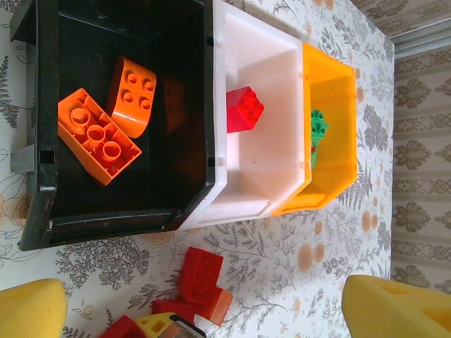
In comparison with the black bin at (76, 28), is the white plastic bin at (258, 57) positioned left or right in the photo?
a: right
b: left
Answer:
a
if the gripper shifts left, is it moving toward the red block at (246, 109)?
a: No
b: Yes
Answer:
a
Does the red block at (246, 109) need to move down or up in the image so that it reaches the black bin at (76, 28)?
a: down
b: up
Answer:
b
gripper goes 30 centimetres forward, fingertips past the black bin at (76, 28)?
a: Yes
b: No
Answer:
a
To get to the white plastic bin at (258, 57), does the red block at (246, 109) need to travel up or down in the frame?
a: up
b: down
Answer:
a
